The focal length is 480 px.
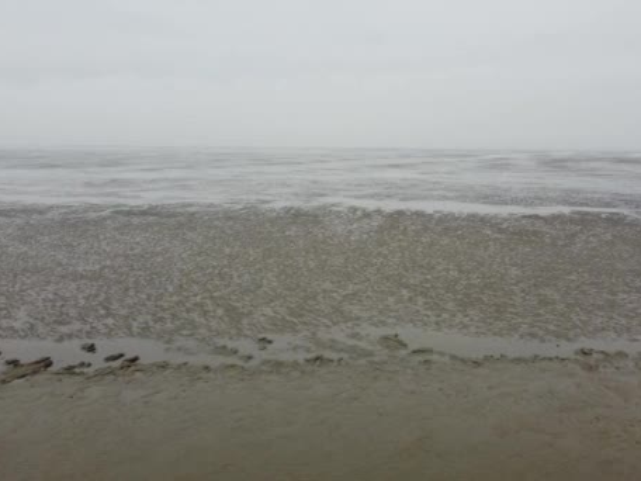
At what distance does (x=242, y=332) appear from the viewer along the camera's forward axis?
450 inches

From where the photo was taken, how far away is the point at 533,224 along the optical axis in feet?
72.3

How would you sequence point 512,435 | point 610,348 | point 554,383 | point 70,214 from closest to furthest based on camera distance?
1. point 512,435
2. point 554,383
3. point 610,348
4. point 70,214

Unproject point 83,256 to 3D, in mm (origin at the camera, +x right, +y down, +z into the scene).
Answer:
(-8448, 581, 18016)

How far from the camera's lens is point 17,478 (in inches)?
259

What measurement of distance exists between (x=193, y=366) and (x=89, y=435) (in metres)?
2.47

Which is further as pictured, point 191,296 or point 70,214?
point 70,214

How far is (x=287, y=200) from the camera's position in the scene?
30.3 meters

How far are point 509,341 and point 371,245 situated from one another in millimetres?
9118

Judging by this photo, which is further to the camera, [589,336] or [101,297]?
[101,297]

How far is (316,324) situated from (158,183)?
34443 millimetres

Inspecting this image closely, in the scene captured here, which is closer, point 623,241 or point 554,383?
point 554,383

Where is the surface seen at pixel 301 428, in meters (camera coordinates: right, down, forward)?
(-0.28, 2.89, 7.50)

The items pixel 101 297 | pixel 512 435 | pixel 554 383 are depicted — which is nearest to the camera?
pixel 512 435

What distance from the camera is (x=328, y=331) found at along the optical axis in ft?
37.5

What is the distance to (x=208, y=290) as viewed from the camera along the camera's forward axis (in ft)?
47.1

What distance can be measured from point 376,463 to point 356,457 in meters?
0.29

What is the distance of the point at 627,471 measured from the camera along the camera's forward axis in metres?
6.21

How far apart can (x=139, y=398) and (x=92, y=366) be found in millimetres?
1907

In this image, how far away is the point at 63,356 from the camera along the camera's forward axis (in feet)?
34.0

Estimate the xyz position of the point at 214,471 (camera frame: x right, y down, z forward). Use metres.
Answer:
(-1.40, 3.08, 6.57)

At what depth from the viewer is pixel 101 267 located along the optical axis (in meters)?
16.6

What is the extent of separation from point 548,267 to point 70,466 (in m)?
14.5
